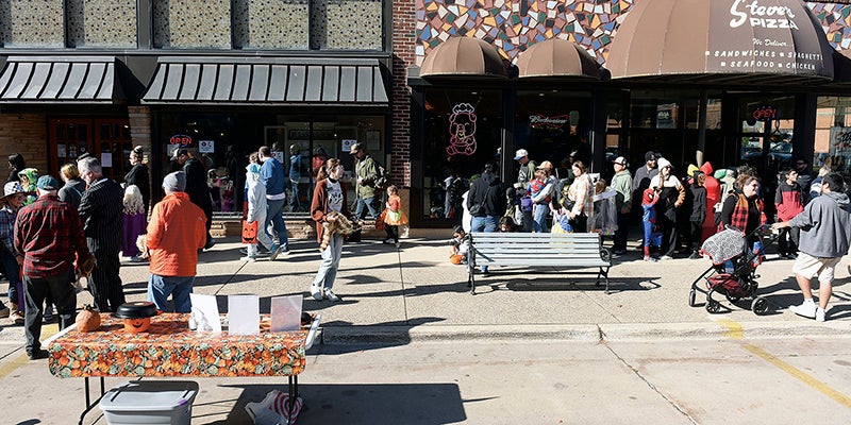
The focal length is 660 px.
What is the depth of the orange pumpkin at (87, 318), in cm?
494.5
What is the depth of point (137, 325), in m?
4.945
